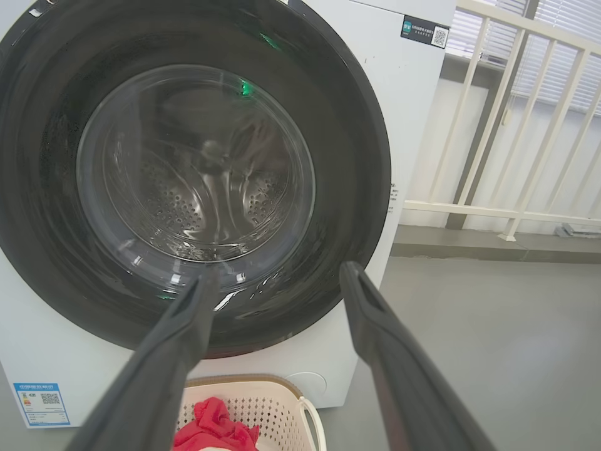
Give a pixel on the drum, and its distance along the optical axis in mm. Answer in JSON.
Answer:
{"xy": [170, 207], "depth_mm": 440}

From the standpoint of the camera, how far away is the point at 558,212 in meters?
1.85

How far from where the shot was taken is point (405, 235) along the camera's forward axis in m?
1.58

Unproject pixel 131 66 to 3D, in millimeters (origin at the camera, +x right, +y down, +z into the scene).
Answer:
(-179, -169, 320)

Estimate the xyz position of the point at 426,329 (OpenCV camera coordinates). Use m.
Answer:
(0.403, 0.336, 0.966)

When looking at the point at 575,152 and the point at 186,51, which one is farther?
the point at 575,152

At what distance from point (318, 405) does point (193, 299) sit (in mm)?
631

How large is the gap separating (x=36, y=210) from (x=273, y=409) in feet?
1.59

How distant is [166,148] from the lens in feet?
1.32

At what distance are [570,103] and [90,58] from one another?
84.27 inches

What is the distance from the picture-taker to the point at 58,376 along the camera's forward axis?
0.45 meters

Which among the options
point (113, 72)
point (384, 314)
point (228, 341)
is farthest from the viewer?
point (228, 341)

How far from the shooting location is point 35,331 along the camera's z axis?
41.6cm

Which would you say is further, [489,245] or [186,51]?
[489,245]

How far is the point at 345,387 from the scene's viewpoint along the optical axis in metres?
0.60

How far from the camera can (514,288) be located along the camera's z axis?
1.34 m

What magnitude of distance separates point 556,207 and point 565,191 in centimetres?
10.3

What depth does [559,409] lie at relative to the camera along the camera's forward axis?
0.73 metres
